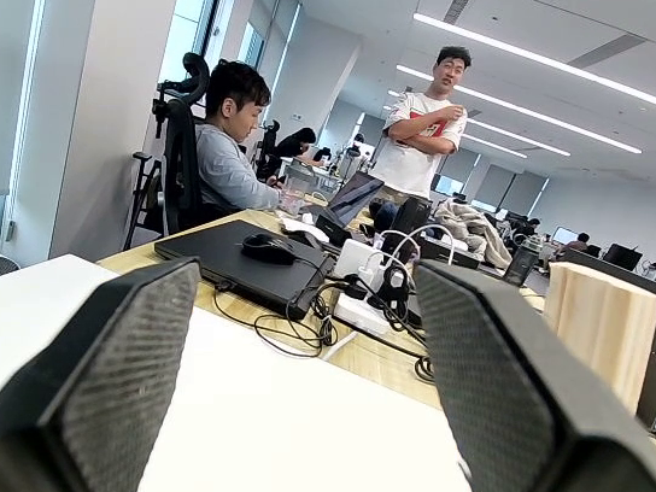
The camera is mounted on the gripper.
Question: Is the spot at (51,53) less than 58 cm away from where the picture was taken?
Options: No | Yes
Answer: No

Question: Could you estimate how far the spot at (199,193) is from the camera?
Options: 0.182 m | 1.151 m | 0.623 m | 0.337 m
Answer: 1.151 m

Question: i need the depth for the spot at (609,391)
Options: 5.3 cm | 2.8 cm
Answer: 5.3 cm

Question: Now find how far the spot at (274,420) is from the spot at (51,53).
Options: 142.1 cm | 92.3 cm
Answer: 142.1 cm

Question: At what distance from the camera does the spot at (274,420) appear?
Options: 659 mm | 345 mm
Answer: 345 mm

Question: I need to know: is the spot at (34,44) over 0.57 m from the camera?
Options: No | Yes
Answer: Yes

